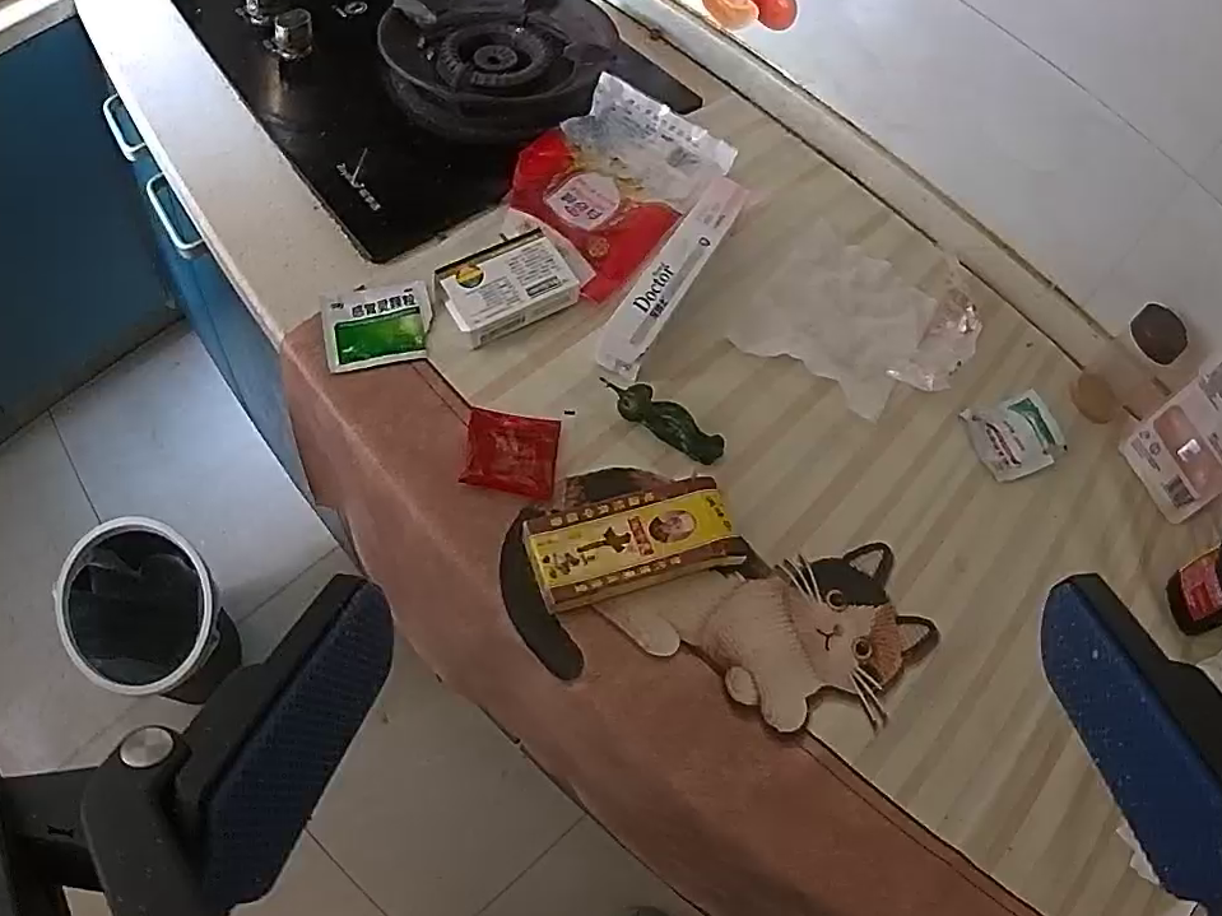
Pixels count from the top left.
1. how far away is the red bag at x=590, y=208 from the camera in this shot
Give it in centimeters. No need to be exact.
Around 65 cm.
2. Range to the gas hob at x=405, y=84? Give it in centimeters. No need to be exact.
It's about 66 cm away.
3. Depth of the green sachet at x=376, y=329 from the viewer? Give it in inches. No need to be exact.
21 in, roughly.
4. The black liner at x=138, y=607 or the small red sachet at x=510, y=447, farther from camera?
Probably the black liner.
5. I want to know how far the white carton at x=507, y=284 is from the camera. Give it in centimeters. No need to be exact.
Looks like 57 cm.
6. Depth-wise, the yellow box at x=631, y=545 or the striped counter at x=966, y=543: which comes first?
The yellow box.
